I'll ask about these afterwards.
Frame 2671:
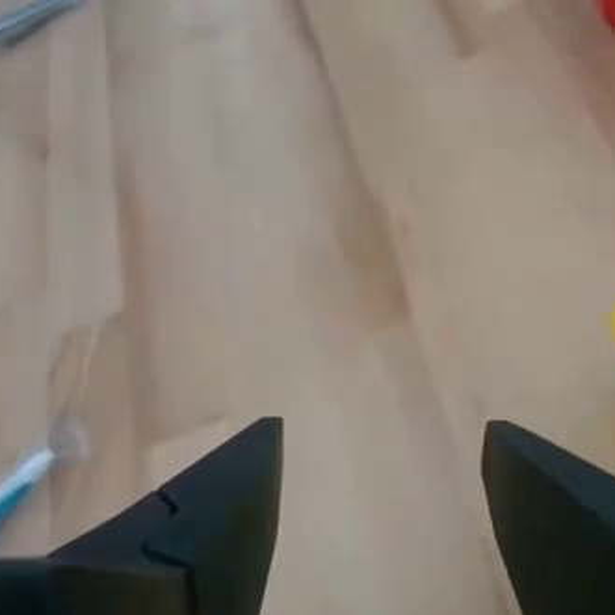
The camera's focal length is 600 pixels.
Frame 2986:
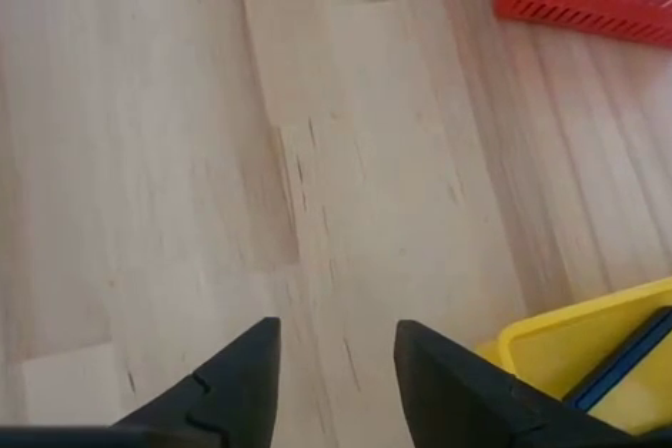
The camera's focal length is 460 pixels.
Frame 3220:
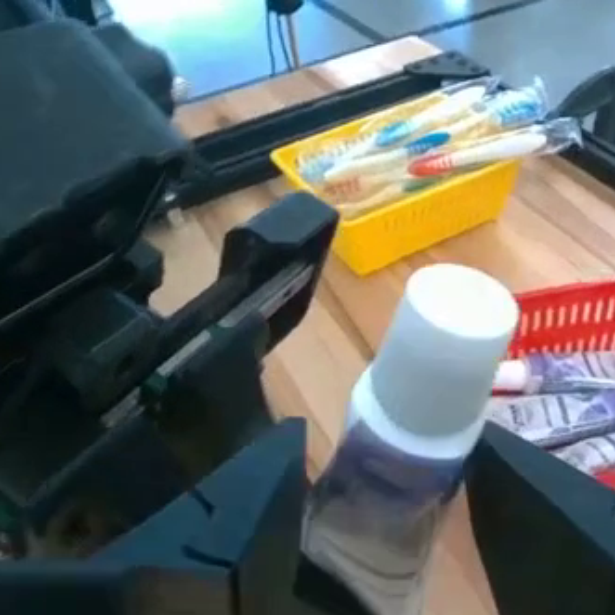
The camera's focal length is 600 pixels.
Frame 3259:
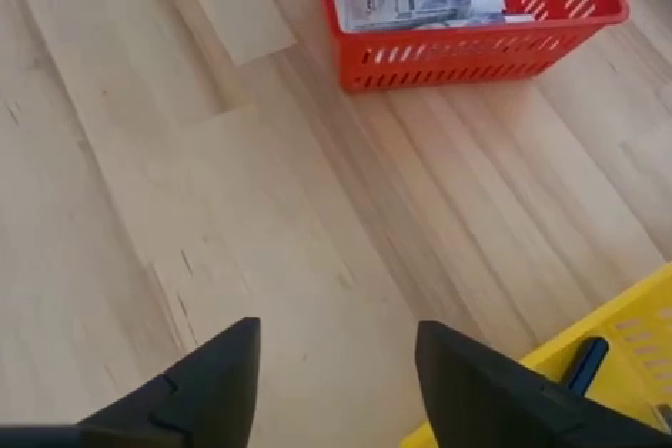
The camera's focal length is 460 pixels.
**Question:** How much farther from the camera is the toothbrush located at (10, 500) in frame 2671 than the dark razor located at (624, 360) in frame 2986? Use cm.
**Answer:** 5.2 centimeters

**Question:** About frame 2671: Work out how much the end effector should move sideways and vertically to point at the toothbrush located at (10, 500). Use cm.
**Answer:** Left by 16.1 centimeters / down by 11.1 centimeters

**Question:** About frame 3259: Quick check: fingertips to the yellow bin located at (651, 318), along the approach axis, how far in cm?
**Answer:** 9.3 centimeters

